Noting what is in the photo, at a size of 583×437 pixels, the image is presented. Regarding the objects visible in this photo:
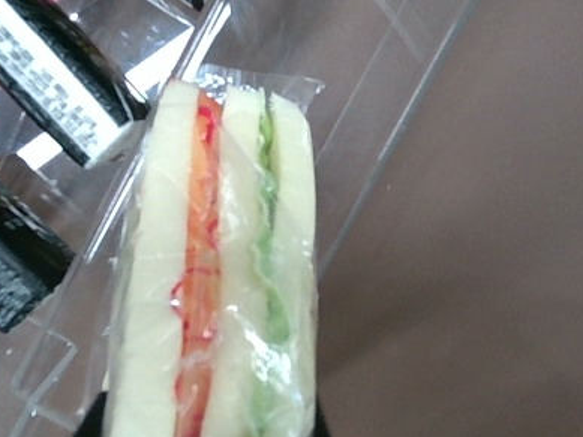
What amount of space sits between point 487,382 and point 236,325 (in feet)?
0.929

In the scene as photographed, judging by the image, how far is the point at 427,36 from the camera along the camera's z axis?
0.346m

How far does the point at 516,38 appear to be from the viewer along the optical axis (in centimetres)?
35.0

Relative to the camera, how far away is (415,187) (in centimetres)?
35.4

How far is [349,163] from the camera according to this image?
35.0 centimetres

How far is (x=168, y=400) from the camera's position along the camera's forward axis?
117 mm

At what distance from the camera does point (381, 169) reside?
0.351 m

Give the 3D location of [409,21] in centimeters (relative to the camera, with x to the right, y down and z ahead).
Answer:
(6.9, -11.6, 34.4)

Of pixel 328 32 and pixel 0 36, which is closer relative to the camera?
pixel 0 36

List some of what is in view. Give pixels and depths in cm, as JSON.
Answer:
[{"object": "sandwich", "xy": [212, 335], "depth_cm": 12.8}]

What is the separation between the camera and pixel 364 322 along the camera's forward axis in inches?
14.15

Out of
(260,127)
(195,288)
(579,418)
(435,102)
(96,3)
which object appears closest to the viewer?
(195,288)

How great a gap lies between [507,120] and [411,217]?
0.081 meters

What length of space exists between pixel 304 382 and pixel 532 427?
29.8cm

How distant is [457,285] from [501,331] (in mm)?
40

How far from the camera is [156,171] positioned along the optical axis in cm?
15.0

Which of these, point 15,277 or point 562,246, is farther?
point 562,246

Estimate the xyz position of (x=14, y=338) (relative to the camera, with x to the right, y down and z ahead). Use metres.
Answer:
(-0.163, 0.071, 0.327)
